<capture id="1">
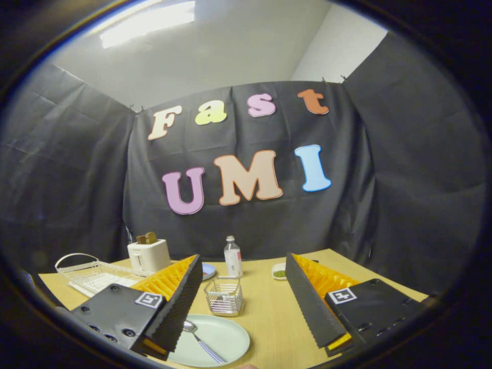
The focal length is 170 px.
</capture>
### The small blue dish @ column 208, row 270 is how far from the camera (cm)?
57.3 centimetres

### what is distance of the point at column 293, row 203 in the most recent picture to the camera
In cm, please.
85.4 centimetres

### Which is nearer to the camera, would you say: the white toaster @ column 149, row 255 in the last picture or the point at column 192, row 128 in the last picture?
the white toaster @ column 149, row 255 in the last picture

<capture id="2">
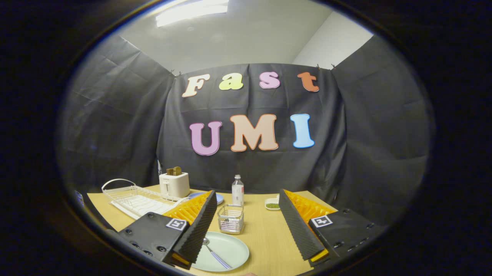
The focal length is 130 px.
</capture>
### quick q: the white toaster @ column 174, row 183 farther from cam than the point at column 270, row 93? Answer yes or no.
no

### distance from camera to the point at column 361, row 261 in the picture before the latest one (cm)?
68.0 centimetres

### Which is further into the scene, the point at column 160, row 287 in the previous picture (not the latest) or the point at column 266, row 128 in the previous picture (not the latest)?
the point at column 266, row 128 in the previous picture (not the latest)

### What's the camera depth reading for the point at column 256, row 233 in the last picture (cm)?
31.1 centimetres

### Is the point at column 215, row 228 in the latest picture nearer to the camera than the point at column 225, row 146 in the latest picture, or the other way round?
the point at column 215, row 228 in the latest picture

